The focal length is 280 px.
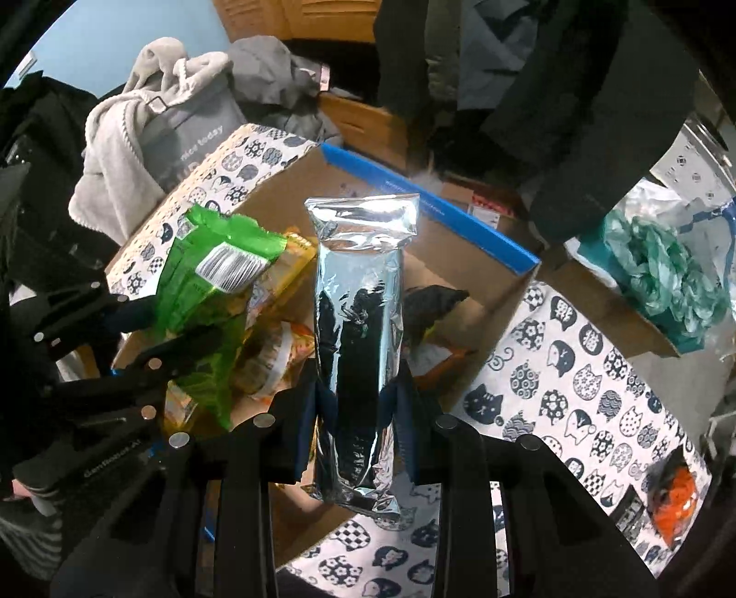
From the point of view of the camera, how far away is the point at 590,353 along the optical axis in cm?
22.7

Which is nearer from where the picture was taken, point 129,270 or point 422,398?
point 422,398

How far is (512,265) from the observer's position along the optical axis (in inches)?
7.49

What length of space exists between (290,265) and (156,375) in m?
0.145

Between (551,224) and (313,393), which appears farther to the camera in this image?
(551,224)

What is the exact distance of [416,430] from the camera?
0.075 meters

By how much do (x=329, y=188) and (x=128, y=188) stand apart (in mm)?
341

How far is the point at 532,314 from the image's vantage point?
9.87 inches

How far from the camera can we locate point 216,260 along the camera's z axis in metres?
0.129

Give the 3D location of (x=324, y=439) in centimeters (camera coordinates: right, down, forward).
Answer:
(-1.2, 5.5, 10.0)

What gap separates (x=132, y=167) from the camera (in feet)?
0.992

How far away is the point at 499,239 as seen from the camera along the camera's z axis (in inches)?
7.17

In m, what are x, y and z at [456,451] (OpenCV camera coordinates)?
(0.026, 0.040, 0.063)

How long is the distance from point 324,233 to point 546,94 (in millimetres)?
473

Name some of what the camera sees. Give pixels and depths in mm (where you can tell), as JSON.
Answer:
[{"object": "cat-patterned cloth", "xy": [575, 396], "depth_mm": 224}, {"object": "green bag", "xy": [207, 299], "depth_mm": 125}, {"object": "teal plastic bag", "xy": [667, 281]}, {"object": "silver foil snack pack", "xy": [359, 299], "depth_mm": 98}]

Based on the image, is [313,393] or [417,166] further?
[417,166]

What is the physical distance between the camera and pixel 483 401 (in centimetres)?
22.9

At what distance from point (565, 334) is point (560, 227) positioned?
167 mm
